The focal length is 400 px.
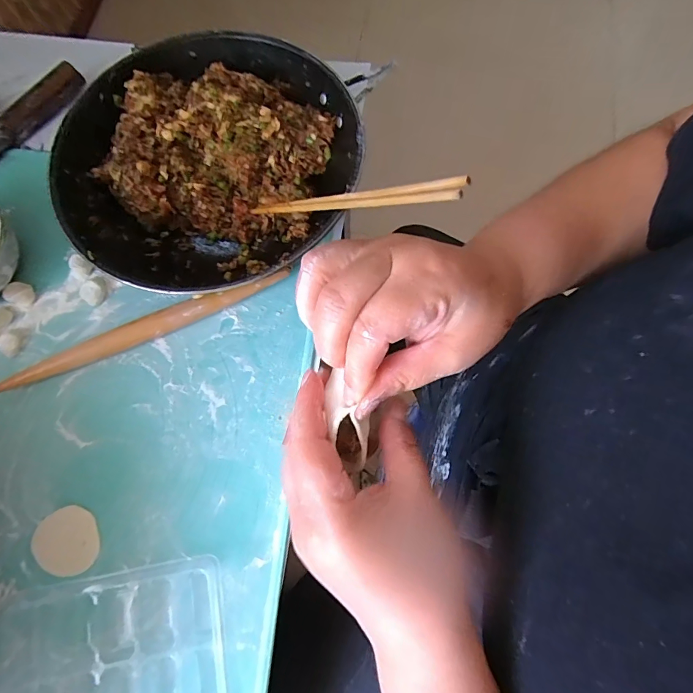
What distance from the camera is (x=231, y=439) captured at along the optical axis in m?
0.416

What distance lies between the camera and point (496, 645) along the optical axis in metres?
0.192

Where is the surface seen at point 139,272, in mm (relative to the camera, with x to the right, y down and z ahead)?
(-211, -75, 410)

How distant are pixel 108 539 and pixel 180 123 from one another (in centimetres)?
43.5

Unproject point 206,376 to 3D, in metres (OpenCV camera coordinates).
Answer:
(-0.152, 0.033, 0.436)

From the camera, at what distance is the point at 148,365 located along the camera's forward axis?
44.1cm

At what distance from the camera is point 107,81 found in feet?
1.449

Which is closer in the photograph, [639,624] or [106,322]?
[639,624]

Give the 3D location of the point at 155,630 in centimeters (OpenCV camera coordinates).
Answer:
(-17.5, 26.0, 36.9)

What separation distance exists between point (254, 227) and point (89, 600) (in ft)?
1.324

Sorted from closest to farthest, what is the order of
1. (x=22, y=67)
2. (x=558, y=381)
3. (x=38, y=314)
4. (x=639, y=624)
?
(x=639, y=624) < (x=558, y=381) < (x=38, y=314) < (x=22, y=67)

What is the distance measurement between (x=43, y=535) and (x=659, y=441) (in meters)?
0.501

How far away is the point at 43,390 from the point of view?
43.6cm

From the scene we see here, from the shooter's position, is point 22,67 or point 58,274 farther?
point 22,67

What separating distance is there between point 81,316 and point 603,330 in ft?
1.644

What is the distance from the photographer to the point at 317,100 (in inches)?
18.37

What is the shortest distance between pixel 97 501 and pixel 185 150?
0.384 metres

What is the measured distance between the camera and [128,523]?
0.397 metres

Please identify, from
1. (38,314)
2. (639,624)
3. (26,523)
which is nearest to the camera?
(639,624)

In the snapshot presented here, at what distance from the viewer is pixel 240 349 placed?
44.4cm

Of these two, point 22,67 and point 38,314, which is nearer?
point 38,314

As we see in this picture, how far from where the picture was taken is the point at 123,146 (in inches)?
16.97
